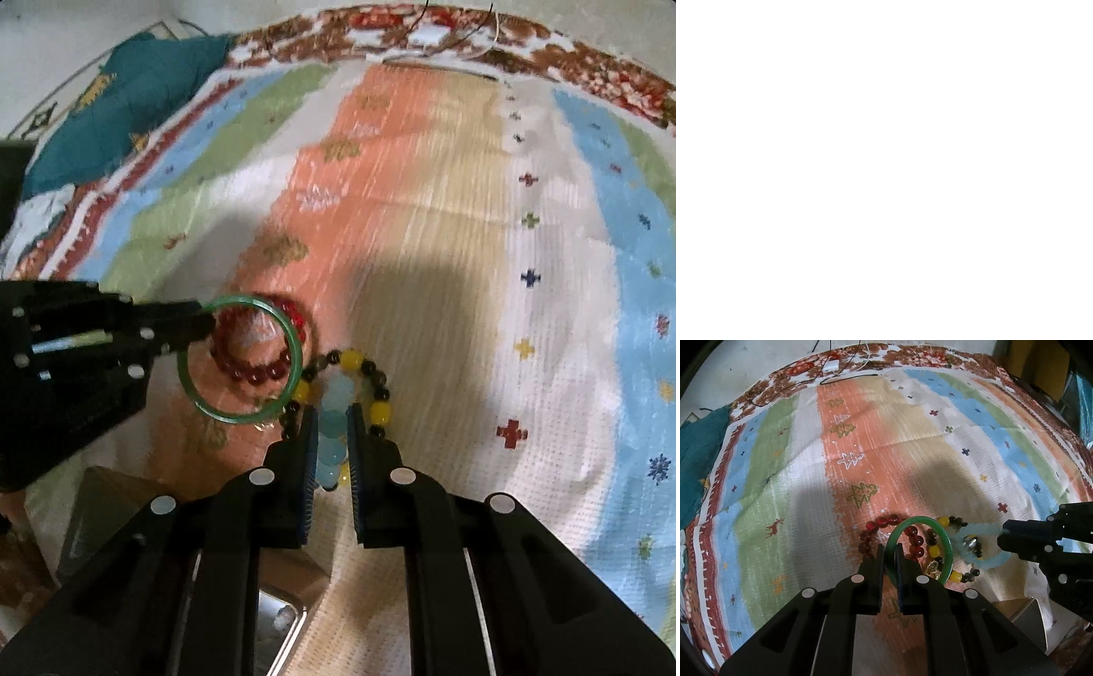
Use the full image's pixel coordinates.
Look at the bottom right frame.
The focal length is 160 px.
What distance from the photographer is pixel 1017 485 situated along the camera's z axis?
0.211m

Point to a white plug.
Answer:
[831, 366]

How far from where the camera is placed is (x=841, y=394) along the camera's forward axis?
0.320 m

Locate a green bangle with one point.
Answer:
(949, 544)

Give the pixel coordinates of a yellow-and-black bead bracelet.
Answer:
[934,550]

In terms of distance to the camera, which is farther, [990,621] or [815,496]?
[815,496]

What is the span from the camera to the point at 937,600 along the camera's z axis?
61mm

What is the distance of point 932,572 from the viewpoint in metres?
0.164

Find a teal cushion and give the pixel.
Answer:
[695,453]

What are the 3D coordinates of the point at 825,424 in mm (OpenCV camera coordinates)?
(-130, -176, 270)

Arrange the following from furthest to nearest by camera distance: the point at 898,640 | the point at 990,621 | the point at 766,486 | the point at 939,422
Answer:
the point at 939,422 > the point at 766,486 > the point at 898,640 > the point at 990,621

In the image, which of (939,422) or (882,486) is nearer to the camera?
(882,486)

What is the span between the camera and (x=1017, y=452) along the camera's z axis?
0.836 feet

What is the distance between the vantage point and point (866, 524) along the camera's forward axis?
0.608 feet

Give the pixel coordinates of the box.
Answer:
(1026, 611)

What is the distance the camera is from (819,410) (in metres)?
0.290

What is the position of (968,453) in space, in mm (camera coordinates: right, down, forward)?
(140, -101, 241)

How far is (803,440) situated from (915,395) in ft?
0.962

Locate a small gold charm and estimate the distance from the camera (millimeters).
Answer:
(931, 569), 166 millimeters

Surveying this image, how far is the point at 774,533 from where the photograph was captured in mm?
178

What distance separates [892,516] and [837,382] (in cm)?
47.0

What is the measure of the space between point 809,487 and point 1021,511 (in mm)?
331

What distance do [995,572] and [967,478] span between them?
0.470 ft
